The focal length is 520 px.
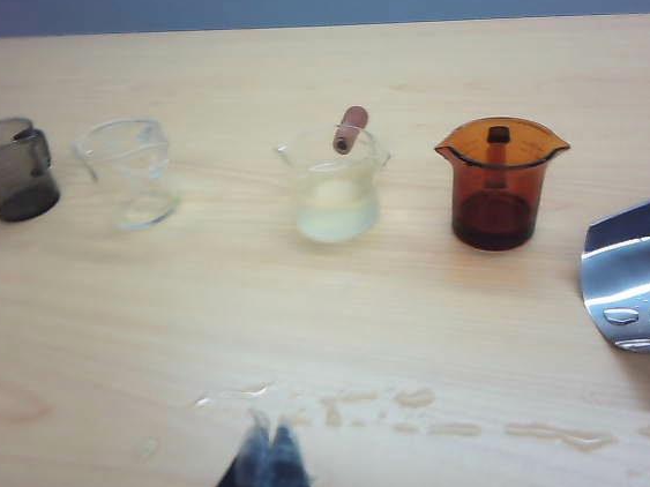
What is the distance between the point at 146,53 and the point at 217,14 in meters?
0.11

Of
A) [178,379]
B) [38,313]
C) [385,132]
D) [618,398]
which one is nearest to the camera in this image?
[618,398]

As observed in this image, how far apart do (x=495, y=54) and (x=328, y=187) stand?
323 mm

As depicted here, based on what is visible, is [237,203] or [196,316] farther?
[237,203]

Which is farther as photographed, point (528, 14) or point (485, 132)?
point (528, 14)

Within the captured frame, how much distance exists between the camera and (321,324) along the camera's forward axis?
288 mm

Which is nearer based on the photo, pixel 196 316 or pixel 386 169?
pixel 196 316

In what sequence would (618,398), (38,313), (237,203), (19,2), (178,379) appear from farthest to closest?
(19,2) > (237,203) > (38,313) > (178,379) > (618,398)

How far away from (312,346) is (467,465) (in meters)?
0.09

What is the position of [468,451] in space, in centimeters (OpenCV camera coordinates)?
(6.0, 8.7, 22.4)

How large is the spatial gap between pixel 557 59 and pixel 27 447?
1.760ft

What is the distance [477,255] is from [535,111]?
0.20 metres

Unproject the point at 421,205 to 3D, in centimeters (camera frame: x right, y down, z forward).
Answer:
(6.7, -2.6, 36.2)

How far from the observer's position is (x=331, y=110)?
1.616 ft

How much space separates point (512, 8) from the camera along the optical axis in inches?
24.19

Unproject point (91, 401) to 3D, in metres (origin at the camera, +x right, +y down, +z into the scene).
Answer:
(-0.117, 0.079, 0.267)

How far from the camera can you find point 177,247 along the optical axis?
35.7 centimetres

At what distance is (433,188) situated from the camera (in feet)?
1.23

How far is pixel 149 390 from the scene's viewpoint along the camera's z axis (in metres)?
0.27

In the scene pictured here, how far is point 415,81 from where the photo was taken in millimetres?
521

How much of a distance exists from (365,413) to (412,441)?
0.02 m

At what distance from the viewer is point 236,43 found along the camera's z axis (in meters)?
0.68

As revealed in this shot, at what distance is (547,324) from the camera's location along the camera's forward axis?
0.27 m
